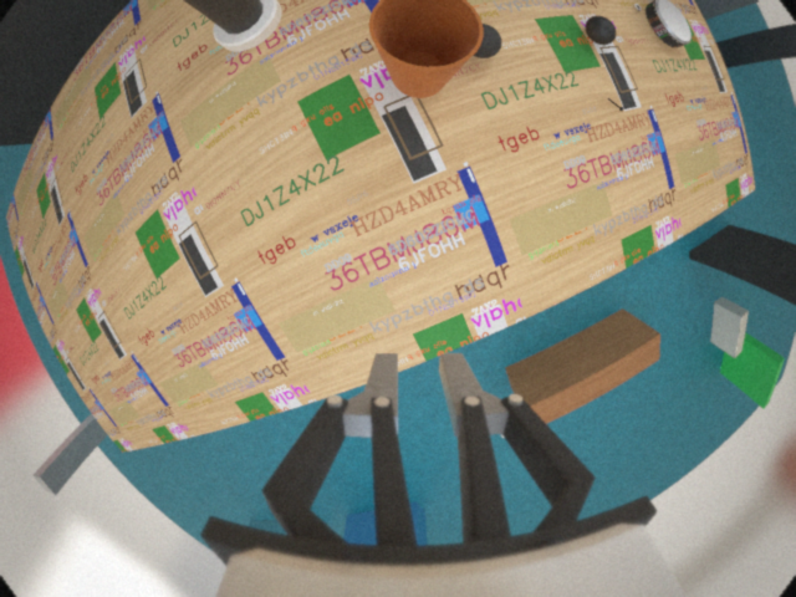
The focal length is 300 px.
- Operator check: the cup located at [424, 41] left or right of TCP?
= right
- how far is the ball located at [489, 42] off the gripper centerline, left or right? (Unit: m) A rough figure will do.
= 0.08 to the right
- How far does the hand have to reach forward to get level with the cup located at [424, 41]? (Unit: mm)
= 182
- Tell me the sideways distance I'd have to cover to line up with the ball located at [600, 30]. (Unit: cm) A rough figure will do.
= 24 to the right
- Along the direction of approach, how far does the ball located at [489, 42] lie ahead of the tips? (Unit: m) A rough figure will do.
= 0.17
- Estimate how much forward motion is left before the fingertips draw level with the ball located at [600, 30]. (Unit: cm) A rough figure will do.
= 17
